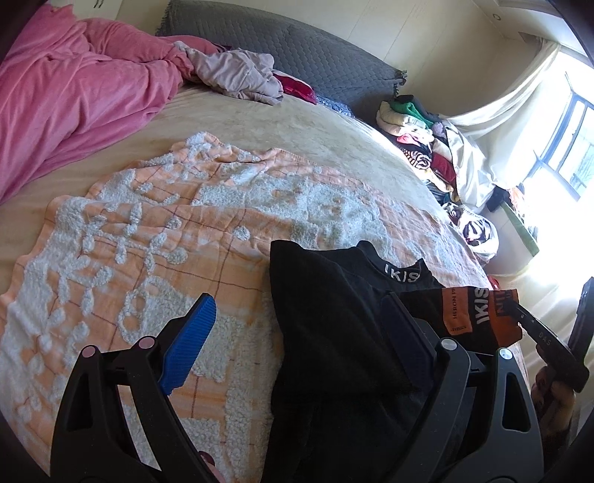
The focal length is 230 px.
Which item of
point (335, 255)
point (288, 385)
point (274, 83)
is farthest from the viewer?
point (274, 83)

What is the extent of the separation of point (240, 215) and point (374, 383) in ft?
0.779

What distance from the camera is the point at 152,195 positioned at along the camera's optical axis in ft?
0.842

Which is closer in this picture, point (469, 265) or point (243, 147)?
point (243, 147)

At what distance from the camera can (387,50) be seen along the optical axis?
1474 mm

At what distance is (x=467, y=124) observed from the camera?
1.399m

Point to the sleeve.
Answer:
(479, 312)

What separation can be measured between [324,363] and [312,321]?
0.043 m

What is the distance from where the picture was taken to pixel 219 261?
0.234 metres

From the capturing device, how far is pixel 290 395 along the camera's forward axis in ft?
0.511

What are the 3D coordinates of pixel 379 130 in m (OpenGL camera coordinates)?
(0.681, 0.868, -1.633)

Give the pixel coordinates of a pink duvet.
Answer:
(74, 96)

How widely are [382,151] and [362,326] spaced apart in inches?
42.18

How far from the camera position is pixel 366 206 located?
488mm

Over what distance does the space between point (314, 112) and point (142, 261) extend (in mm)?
1160

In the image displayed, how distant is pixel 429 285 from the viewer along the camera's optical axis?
1.170 feet

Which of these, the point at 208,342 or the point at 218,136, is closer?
the point at 208,342

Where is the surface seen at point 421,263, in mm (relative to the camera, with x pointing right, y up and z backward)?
(224, -47, -365)

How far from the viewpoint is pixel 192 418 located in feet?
0.396
